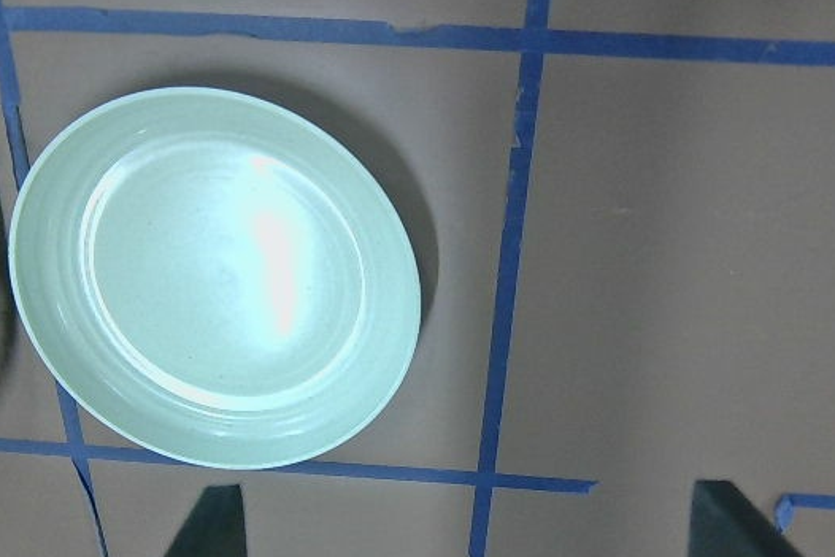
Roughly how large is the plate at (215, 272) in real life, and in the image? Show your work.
Real size ≈ 19.3 cm
Edge pixels: (66, 128), (363, 426)
Size in pixels = √((363 - 66)² + (426 - 128)²) = 421 px
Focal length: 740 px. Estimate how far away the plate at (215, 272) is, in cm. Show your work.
Depth = focal length × real size / size in pixels = 740 × 19.3 / 421 = 33.9 cm
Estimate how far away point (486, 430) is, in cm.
40.5
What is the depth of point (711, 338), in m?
0.372
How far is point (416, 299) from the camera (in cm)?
34.4
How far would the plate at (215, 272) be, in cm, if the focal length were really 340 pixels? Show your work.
Depth = focal length × real size / size in pixels = 340 × 19.3 / 421 = 15.6 cm
